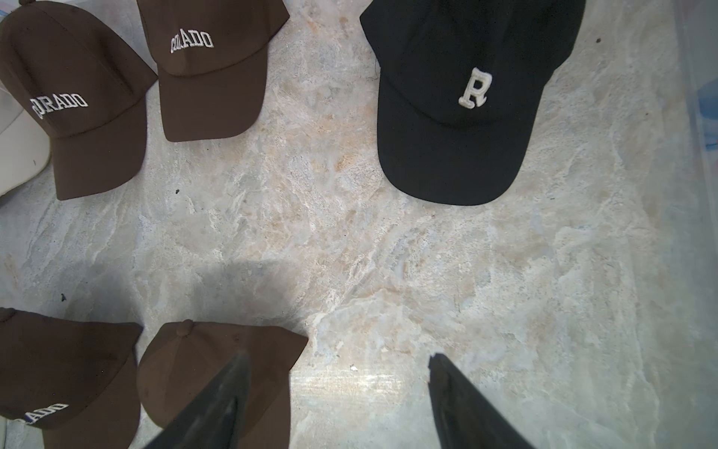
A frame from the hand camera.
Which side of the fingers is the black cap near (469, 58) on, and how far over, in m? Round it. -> Right by 0.11 m.
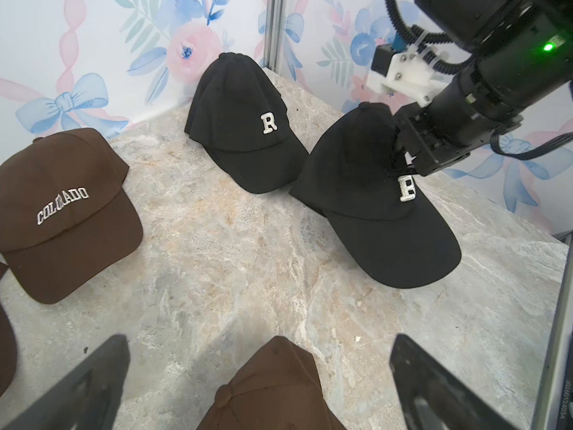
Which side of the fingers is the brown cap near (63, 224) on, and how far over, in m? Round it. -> Left by 0.26 m.
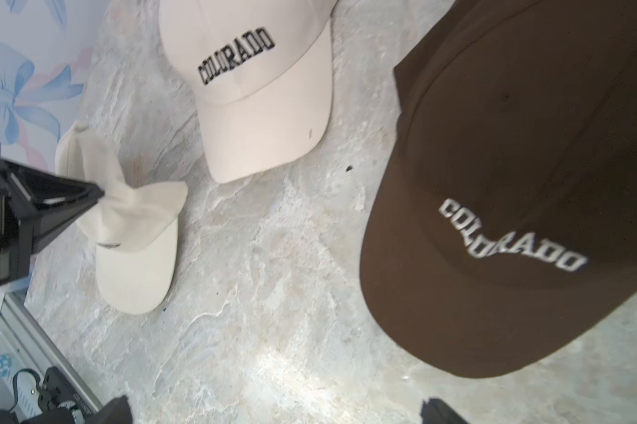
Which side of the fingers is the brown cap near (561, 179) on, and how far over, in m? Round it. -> Right by 0.11 m.
